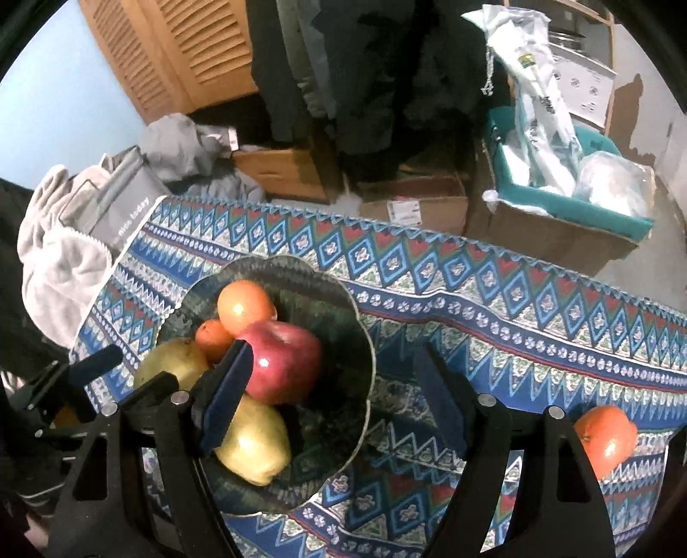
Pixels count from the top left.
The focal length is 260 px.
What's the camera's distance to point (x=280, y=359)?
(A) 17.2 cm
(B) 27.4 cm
A
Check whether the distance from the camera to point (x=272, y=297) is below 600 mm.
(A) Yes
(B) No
A
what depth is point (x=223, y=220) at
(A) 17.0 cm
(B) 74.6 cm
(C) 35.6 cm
C
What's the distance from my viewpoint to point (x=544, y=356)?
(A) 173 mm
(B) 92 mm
A
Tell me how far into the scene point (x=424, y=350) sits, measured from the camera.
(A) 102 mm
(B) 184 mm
A
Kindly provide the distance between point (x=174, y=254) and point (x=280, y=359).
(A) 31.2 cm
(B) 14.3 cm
A
